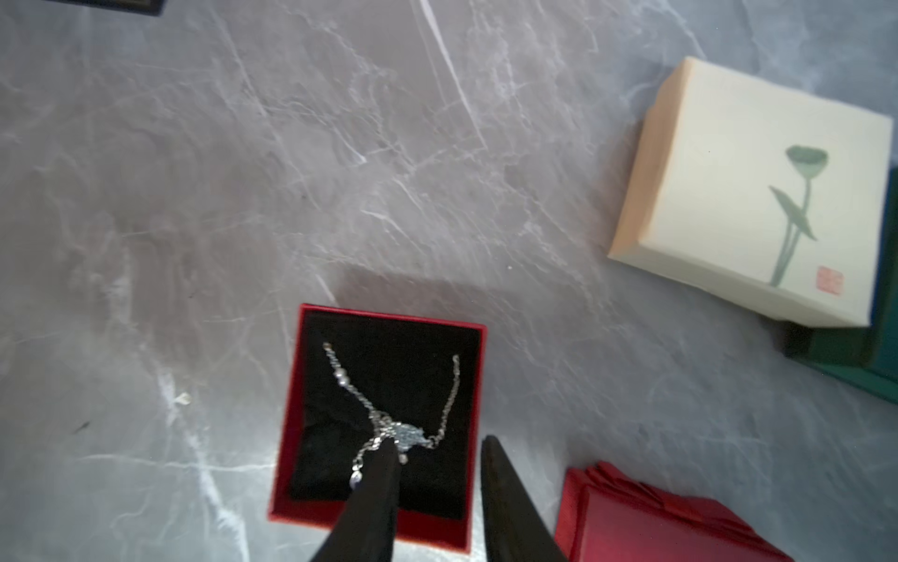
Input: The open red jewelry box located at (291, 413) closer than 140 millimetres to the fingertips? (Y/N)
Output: Y.
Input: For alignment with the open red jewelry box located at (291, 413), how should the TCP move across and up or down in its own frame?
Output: 63 millimetres left and 20 millimetres down.
